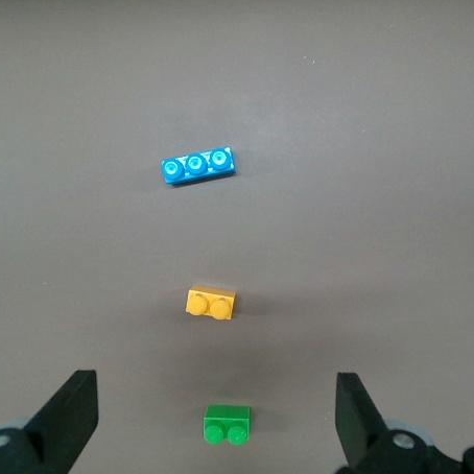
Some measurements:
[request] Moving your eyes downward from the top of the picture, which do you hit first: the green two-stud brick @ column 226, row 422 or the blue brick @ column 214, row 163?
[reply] the blue brick
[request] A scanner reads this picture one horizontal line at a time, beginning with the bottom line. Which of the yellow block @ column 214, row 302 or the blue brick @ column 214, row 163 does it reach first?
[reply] the yellow block
